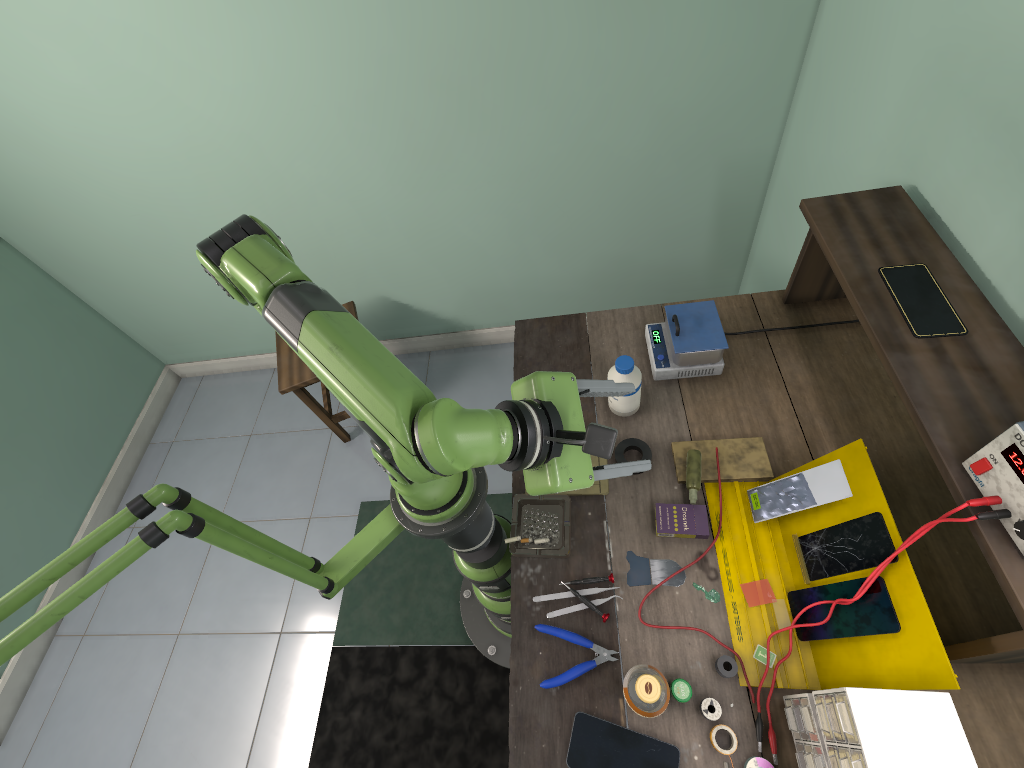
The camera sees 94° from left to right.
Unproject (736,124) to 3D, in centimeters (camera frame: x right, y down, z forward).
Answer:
(65.1, -75.3, 139.2)

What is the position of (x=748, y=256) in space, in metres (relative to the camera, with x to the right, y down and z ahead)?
(0.882, -0.476, 1.790)

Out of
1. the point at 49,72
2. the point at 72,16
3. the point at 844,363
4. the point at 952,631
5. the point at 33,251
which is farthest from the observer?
the point at 33,251

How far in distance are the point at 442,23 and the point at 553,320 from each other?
31.08 inches

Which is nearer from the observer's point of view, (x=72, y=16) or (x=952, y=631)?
(x=952, y=631)

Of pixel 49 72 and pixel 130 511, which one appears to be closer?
pixel 130 511

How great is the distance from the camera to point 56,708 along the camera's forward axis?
1.65m

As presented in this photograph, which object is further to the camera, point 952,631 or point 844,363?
point 844,363

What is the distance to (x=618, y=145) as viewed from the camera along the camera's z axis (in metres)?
1.45

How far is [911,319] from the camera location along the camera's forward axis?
2.374 feet

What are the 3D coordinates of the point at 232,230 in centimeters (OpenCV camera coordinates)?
(-25.8, -14.2, 44.3)

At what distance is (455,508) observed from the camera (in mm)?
762

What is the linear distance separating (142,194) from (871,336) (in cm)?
206.5

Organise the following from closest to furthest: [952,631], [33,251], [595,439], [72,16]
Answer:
[595,439]
[952,631]
[72,16]
[33,251]

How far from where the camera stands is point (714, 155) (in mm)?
1469

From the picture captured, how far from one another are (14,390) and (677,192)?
245.9 centimetres

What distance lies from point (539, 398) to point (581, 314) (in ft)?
2.66

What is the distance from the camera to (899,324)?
726mm

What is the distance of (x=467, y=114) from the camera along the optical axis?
137.8 cm

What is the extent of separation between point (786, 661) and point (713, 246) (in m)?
1.41

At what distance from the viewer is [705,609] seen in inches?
31.34

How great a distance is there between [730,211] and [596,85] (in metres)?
0.65

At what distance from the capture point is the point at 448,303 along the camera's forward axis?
201.5cm
